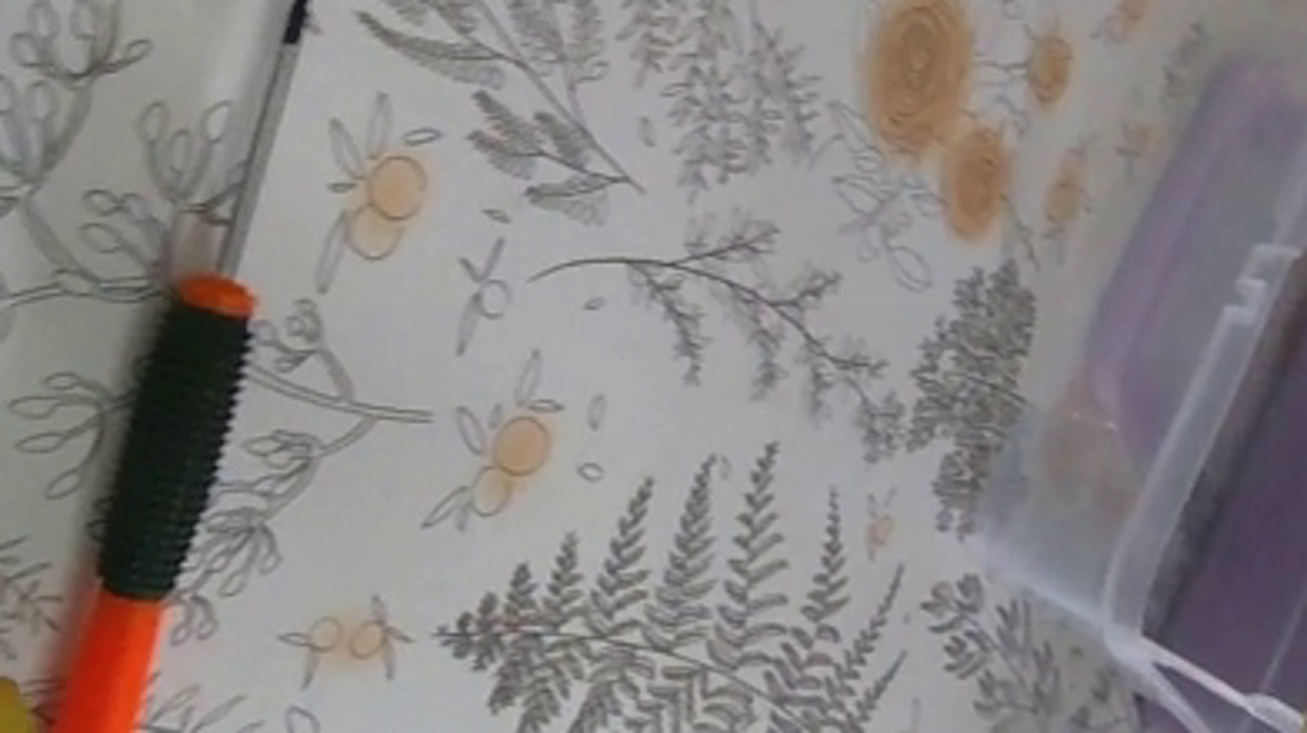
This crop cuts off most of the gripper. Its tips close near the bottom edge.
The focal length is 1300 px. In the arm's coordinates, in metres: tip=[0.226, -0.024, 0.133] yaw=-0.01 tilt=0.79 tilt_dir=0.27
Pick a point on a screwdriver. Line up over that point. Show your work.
Screwdriver: at (178, 434)
Going straight down, the gripper lands at: (54, 353)
Offset right in the image ≈ 0.012 m
Offset up in the image ≈ -0.012 m
Image right, in the arm's axes = (cos(yaw), sin(yaw)) = (cos(-0.01), sin(-0.01)) = (1.000, -0.010)
Image up, in the arm's axes = (-sin(yaw), cos(yaw)) = (0.010, 1.000)
Move = offset right * image right + offset up * image up = 0.012 * (1.000, -0.010) + (-0.012) * (0.010, 1.000) = (0.012, -0.012) m
Goal = tip + move = (0.226, -0.024) + (0.012, -0.012) = (0.238, -0.036) m
Length of the move = sqrt(0.012^2 + (-0.012)^2) = 0.017 m
Lined up to begin with (within 0.02 m)? 0.017 < 0.02, so yes
